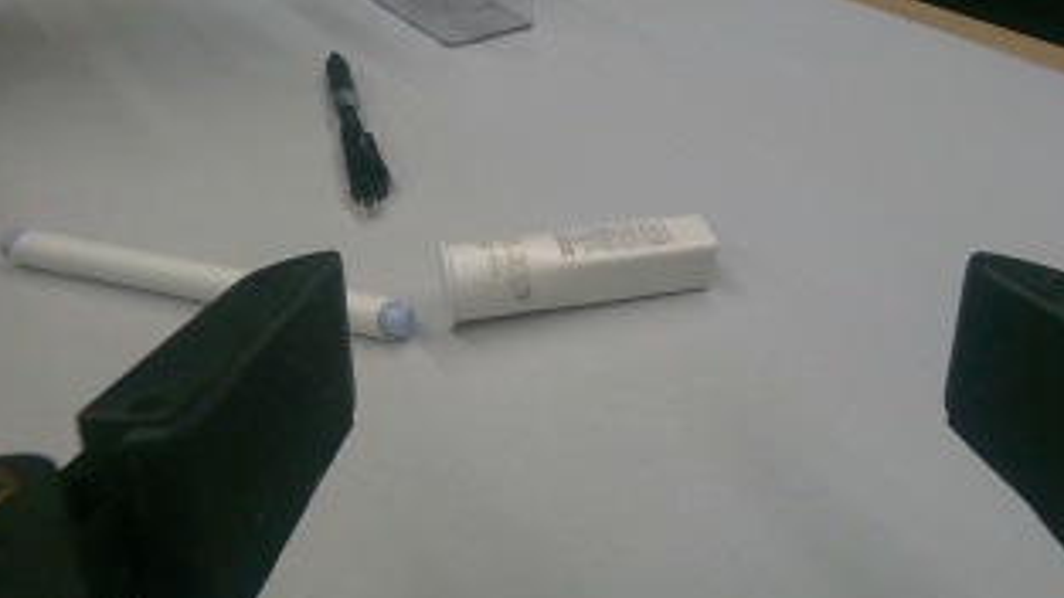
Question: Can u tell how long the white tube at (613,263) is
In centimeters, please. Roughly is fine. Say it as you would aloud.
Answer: nine centimetres

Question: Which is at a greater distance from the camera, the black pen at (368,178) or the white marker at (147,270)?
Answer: the black pen

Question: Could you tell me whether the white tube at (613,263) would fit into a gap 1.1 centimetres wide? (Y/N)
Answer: N

